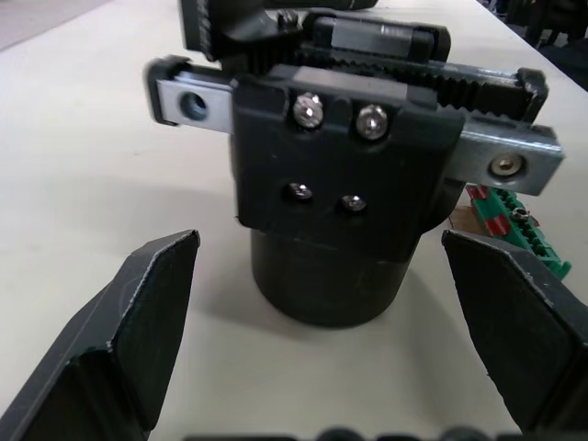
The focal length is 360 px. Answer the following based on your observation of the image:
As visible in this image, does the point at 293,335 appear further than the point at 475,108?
Yes

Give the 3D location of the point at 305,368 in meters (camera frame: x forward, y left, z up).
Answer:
(0.093, -0.003, -0.039)

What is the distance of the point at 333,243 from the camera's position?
7.3cm

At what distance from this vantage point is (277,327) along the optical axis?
0.335 ft

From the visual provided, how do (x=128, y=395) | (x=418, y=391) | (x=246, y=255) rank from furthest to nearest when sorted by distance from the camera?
(x=246, y=255)
(x=418, y=391)
(x=128, y=395)

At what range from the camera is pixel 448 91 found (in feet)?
0.251

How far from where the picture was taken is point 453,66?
0.078m

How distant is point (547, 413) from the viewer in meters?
0.063

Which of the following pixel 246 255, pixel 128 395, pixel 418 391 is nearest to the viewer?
pixel 128 395

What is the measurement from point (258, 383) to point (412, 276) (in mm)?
60

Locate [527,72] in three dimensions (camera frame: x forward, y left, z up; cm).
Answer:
(7.7, -5.0, 3.1)

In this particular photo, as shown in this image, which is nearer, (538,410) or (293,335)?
(538,410)

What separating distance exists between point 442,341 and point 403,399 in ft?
0.071

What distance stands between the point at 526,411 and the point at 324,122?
0.066 m

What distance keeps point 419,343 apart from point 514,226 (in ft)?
0.176

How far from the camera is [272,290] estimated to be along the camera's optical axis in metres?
0.103

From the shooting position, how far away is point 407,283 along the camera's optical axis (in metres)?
0.116

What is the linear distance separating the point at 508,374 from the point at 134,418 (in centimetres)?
7.3

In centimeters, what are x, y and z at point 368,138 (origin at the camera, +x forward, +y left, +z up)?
(6.2, -1.3, 1.4)

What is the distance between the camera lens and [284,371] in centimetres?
9.2

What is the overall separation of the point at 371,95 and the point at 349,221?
0.91 inches

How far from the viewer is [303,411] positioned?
8.4 cm

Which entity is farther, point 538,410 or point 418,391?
point 418,391
